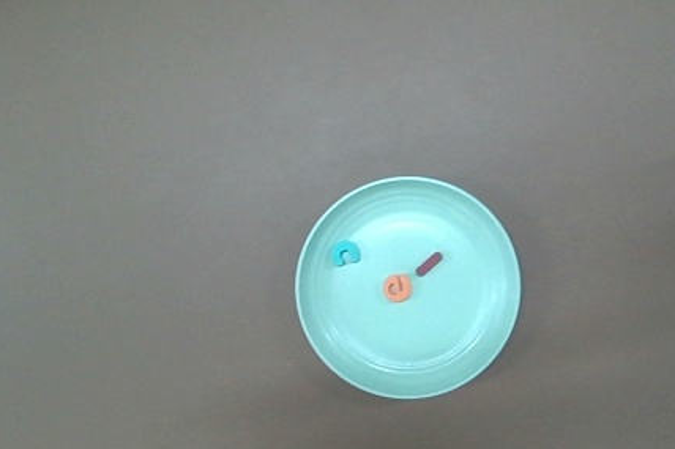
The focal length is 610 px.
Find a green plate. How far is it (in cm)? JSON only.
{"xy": [417, 347], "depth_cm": 56.1}
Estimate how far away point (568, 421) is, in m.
0.576
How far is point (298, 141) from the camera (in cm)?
55.0
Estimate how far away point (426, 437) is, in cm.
57.5
